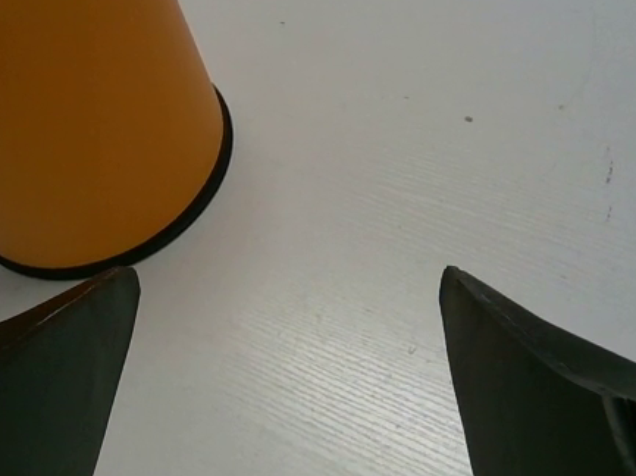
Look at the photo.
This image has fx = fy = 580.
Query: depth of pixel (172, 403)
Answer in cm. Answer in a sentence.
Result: Looking through the camera, pixel (172, 403) is about 37.8 centimetres away.
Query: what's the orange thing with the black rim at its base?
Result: a rounded, tapered container or cup-like object
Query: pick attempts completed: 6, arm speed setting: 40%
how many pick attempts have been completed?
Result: 6 attempts
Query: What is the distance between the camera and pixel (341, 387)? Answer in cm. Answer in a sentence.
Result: The distance between the camera and pixel (341, 387) comes out to 36.8 centimetres.
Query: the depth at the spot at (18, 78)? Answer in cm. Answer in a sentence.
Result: The camera sees the spot at (18, 78) at a depth of 28.3 centimetres.
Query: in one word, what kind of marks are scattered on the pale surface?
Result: specks
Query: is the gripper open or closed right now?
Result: it's open
